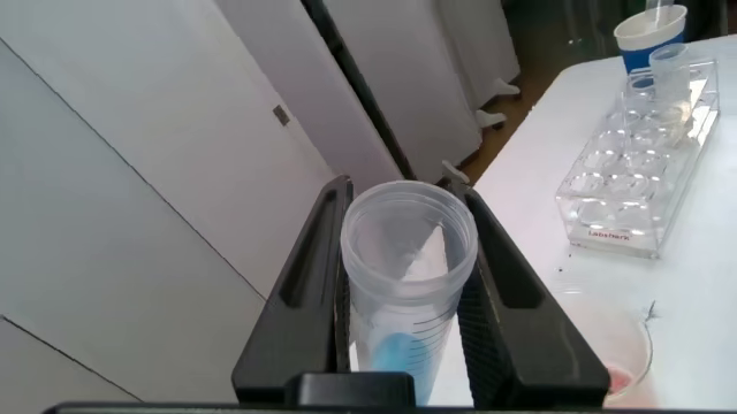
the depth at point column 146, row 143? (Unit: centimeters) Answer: ~88.6 centimeters
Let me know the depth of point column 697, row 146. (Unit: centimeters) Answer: ~40.4 centimeters
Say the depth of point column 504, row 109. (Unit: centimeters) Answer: ~208.7 centimeters
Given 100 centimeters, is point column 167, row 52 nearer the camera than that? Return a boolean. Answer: true
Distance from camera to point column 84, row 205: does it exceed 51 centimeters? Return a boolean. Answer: true
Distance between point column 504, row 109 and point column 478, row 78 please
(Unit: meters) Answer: ~0.236 meters
